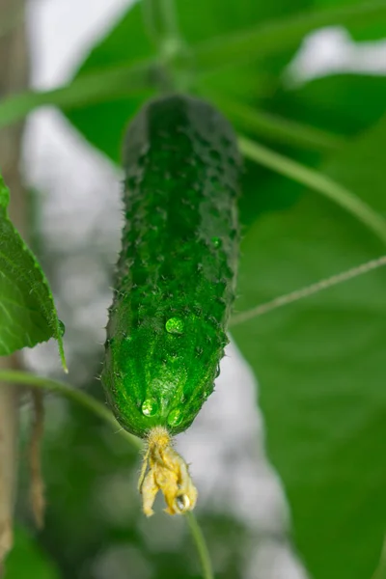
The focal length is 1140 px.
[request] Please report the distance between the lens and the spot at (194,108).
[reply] 15.1 in
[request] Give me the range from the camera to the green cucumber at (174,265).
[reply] 11.9 in
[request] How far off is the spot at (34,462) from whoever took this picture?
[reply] 15.2 in
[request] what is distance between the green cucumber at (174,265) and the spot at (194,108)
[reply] 3.8 in
